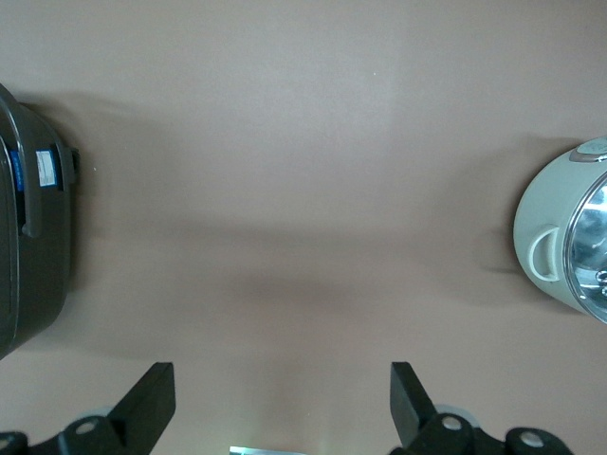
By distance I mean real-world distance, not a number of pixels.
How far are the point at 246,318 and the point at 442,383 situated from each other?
351 mm

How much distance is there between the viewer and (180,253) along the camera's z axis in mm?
575

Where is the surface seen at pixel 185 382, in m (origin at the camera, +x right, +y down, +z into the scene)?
(-0.206, 0.256, 0.620)

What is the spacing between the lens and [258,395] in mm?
626

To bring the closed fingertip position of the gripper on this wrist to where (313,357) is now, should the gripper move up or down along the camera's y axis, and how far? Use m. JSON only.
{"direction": "down", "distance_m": 0.148}

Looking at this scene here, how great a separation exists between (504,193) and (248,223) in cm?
39.4

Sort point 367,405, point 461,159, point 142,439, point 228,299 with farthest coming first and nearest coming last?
point 367,405 → point 228,299 → point 461,159 → point 142,439

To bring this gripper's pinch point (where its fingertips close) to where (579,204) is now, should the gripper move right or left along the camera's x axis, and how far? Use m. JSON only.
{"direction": "right", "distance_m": 0.339}

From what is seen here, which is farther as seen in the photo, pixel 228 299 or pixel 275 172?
pixel 228 299

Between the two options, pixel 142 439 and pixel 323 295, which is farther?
pixel 323 295

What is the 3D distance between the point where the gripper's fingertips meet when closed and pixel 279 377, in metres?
0.492

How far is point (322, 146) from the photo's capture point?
1.779ft

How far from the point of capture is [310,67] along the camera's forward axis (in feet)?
1.705

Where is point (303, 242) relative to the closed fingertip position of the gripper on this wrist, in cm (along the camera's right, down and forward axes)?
(0.5, -4.6, 40.8)

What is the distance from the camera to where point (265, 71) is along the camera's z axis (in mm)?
521

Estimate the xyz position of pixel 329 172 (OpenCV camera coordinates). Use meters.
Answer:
(0.034, -0.089, 0.550)

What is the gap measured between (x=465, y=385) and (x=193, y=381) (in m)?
0.463

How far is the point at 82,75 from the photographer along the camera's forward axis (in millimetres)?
520

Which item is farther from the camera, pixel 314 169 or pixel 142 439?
pixel 314 169

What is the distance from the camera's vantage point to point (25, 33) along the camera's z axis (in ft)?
1.667

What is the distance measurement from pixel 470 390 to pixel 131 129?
0.690 m

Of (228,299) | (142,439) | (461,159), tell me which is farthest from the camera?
(228,299)

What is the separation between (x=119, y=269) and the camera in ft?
1.901

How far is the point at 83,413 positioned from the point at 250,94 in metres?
0.608

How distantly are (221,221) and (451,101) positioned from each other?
384 millimetres

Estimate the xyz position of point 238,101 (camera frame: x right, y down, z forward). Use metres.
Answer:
(-0.098, -0.187, 0.529)

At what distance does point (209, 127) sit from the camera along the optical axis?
1.760 ft
